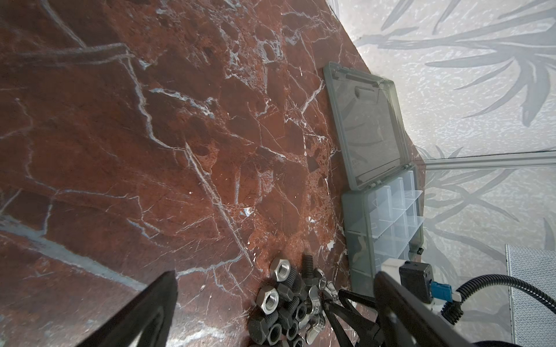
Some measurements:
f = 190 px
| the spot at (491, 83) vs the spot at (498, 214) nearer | spot at (491, 83) |
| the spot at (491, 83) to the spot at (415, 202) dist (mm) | 308 |
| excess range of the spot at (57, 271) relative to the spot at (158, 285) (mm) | 42 |
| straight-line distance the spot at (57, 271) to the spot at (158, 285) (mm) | 101 |
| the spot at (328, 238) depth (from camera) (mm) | 319 |
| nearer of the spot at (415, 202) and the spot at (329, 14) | spot at (329, 14) |
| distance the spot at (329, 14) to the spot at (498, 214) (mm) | 778 |
